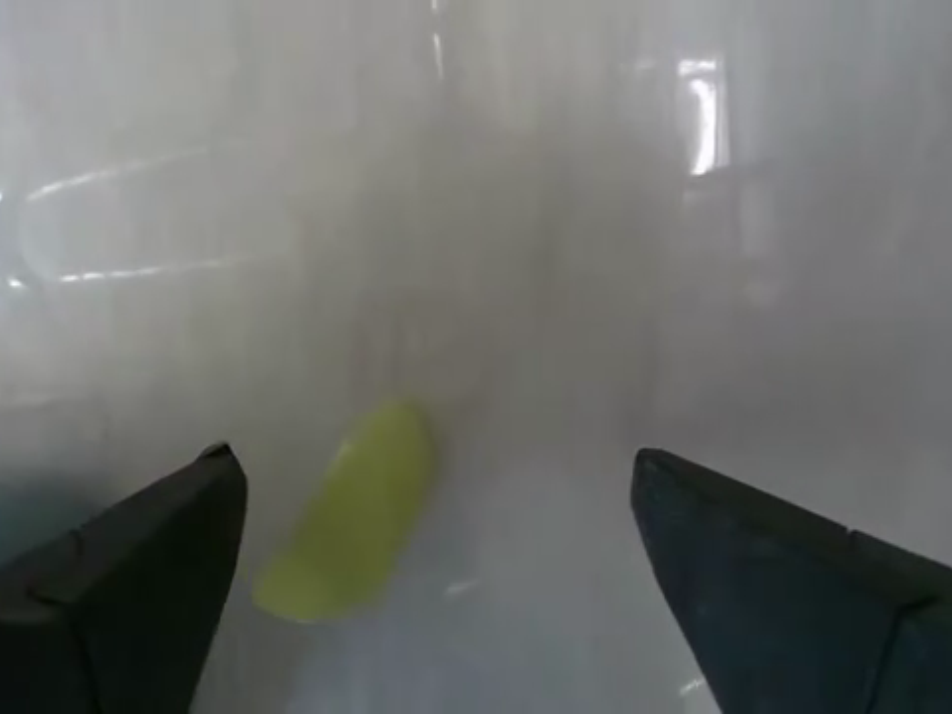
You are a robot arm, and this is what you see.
How far do the fingertips need to slide left or right to match up with the small yellow-green block?
left: 1.8 cm
For the small yellow-green block, give the up-or-down offset from the gripper's boresight in the wrist image.
down: 2.4 cm
remaining fingertip advance to the small yellow-green block?
around 2.5 cm
